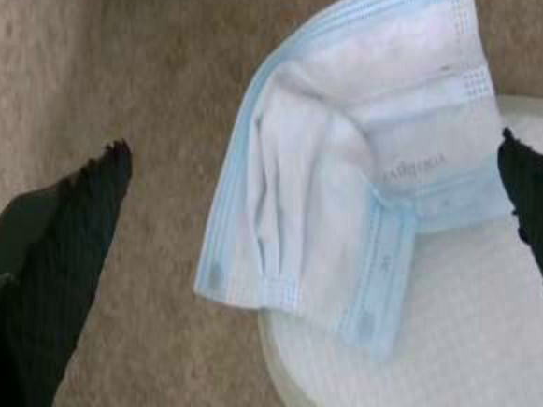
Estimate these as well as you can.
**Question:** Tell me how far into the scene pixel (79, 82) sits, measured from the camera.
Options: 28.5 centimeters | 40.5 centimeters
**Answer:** 28.5 centimeters

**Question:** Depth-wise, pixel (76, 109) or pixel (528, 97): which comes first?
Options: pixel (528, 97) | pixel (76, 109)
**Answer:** pixel (528, 97)

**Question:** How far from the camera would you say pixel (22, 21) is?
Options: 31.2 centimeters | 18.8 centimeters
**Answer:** 31.2 centimeters

